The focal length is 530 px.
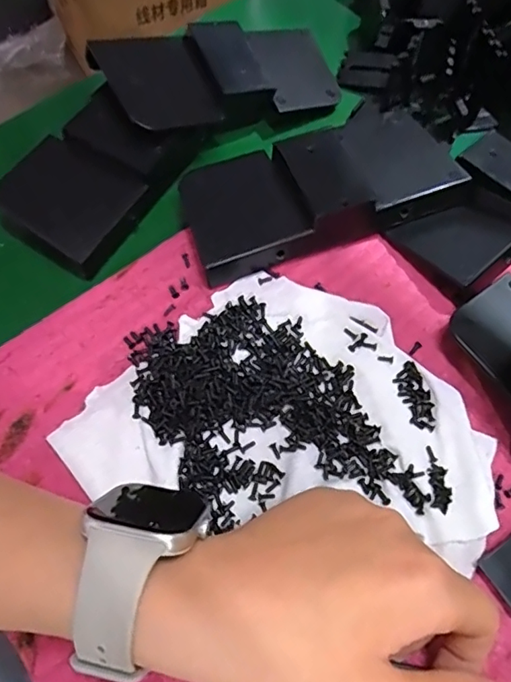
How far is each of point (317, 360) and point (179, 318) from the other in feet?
0.254

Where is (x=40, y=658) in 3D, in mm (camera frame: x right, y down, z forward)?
(-88, 130, 219)

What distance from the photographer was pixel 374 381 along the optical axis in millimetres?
277

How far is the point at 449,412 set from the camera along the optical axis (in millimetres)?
269

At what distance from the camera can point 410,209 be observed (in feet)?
1.029

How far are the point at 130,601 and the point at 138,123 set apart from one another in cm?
26.6

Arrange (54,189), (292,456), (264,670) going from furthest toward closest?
1. (54,189)
2. (292,456)
3. (264,670)

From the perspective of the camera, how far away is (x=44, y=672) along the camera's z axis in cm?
21.7

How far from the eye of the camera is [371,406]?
0.886 feet

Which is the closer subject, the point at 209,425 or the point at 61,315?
the point at 209,425

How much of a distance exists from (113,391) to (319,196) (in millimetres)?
150

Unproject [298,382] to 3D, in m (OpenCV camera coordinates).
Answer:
(0.022, 0.021, 0.271)

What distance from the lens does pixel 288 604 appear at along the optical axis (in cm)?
16.8

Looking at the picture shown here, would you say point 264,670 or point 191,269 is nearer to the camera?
point 264,670

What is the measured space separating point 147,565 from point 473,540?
6.05 inches

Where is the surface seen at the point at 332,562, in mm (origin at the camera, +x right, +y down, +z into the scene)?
(26, 75, 179)

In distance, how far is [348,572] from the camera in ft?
0.577

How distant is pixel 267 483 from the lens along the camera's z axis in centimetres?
25.1

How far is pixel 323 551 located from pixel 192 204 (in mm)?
212

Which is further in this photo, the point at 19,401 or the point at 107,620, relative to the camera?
the point at 19,401

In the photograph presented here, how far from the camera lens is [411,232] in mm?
322

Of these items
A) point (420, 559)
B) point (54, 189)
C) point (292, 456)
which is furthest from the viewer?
point (54, 189)

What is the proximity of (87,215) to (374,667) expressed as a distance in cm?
27.1
